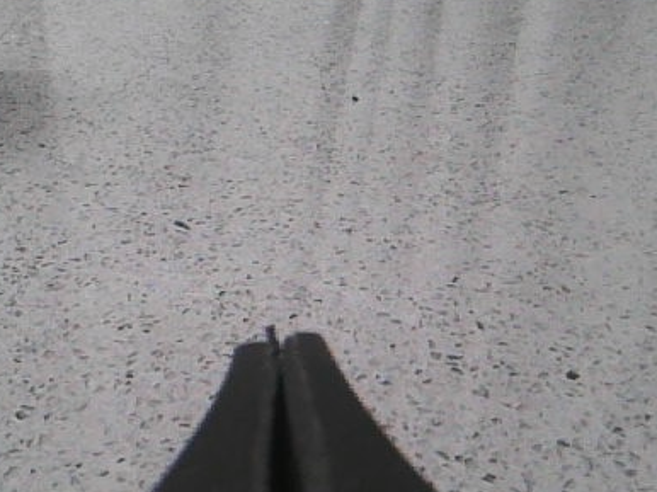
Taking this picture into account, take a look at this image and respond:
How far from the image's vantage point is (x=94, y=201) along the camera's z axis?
0.927 feet

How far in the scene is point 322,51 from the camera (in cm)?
40.8

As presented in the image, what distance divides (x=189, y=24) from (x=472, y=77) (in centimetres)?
15.2

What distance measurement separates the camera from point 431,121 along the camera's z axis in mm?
346

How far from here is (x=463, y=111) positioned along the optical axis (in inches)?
13.99

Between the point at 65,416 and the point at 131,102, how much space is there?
7.03 inches

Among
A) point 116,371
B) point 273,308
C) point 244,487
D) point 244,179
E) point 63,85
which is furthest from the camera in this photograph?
point 63,85

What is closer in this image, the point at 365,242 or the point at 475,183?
the point at 365,242

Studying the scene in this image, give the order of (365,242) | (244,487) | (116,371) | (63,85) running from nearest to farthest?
(244,487), (116,371), (365,242), (63,85)

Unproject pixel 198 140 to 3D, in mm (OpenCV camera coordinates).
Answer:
(-51, -41, 323)

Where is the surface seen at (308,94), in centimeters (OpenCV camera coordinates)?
(-0.9, -6.7, 36.4)

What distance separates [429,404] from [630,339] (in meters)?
0.064

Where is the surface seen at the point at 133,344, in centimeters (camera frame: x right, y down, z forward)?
(-5.2, 2.6, 22.4)

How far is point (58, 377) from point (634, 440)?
0.141m

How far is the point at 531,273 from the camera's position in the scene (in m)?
0.260

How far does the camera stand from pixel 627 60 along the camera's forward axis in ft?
1.348

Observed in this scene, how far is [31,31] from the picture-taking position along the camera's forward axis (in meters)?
0.414

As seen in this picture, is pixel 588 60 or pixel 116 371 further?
pixel 588 60

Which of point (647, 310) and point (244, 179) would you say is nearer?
point (647, 310)

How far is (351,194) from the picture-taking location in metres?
0.294

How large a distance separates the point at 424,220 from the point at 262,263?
60 millimetres

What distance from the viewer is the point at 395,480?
8.0 centimetres

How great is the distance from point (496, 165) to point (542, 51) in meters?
0.128
